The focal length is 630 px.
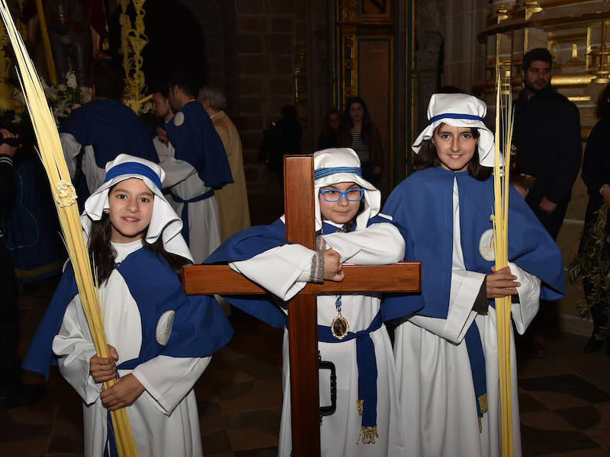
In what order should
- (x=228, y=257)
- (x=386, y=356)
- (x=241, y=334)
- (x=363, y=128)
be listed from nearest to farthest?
(x=228, y=257) < (x=386, y=356) < (x=241, y=334) < (x=363, y=128)

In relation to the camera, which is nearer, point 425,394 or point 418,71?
point 425,394

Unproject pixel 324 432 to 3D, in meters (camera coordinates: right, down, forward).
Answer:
(0.07, 0.77, 2.36)

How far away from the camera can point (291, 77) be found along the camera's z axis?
13.5m

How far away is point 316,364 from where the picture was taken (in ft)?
6.12

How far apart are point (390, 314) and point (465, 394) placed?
53 cm

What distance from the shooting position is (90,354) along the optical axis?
213 cm

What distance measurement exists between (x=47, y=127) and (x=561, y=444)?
9.97 feet

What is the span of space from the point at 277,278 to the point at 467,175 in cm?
113

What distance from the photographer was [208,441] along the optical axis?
3.49m

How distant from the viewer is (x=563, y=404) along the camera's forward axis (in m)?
3.80

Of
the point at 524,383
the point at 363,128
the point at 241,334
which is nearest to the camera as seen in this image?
the point at 524,383

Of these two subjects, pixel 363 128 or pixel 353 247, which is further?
pixel 363 128

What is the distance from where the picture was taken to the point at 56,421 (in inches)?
148

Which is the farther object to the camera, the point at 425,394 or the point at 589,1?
the point at 589,1

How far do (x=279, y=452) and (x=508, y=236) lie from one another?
1.25 meters

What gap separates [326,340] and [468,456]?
791mm

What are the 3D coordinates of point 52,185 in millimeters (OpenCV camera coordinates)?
(-648, -110, 1620)

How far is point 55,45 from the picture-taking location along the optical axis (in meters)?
5.69

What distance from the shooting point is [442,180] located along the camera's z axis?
2.55 m

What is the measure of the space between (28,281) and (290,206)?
17.4 feet

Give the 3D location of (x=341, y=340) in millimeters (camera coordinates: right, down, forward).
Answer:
(136, 423, 2347)

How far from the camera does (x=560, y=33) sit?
479 cm
